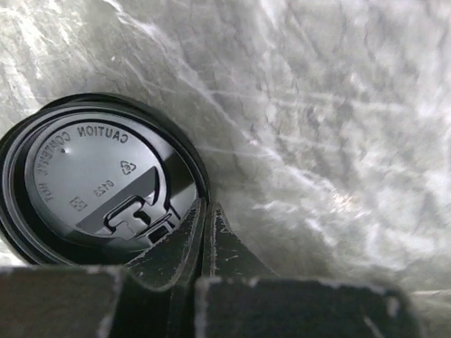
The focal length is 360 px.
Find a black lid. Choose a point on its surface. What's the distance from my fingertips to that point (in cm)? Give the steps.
Where the fingertips would meet: at (209, 210), depth ≈ 14.9 cm
Black lid: at (92, 178), depth ≈ 16.3 cm
Forward = object depth - fingertip depth = 16.3 - 14.9 = 1.4 cm
Right of the fingertips ≈ -5.4 cm
Down from the fingertips ≈ -1.3 cm
Distance = √(forward² + right² + down²) = √(1.4² + (-5.4)² + (-1.3)²) = 5.7 cm
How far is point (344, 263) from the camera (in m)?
0.162
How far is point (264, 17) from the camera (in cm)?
12.8
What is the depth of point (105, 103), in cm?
15.3
